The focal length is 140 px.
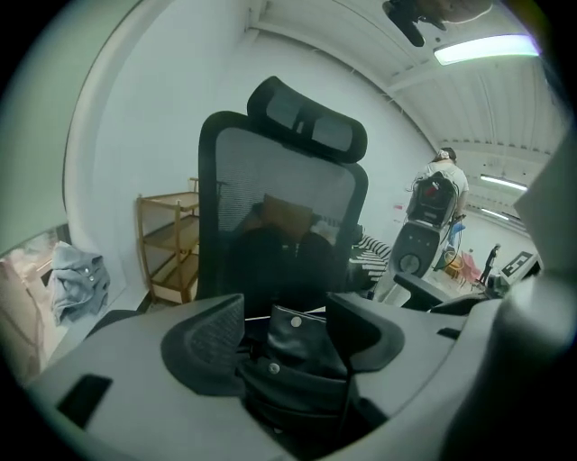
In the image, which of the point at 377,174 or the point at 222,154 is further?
the point at 377,174

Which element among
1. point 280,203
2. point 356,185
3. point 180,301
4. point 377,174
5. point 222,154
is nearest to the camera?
point 222,154

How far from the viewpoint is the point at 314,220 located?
1.289ft

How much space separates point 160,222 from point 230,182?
2.920 ft

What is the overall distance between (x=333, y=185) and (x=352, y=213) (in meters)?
0.122

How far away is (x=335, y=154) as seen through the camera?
39.4 cm

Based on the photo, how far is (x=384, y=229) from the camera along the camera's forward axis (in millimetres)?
2096

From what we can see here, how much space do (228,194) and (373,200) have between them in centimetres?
219.1

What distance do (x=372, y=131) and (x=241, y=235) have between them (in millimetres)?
2304

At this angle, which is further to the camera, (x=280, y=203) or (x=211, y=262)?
(x=280, y=203)

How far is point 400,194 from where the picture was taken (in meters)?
2.035

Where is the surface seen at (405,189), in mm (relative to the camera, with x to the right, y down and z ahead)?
(2193, -704, 2042)

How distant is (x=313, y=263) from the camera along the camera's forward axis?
0.395 meters

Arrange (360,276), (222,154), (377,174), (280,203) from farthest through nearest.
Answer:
(377,174)
(360,276)
(280,203)
(222,154)

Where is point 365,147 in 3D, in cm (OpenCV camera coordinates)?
(24.3, -25.1, 35.8)

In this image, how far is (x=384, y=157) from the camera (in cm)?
172.8

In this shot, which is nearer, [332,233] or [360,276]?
[332,233]

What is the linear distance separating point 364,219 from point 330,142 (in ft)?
6.149

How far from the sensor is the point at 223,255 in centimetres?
29.1

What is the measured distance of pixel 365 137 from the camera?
1.140ft

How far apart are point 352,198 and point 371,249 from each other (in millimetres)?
1605

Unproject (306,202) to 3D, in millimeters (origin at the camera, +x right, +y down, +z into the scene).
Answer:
(52, -71, 383)

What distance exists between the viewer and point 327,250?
1.359 feet
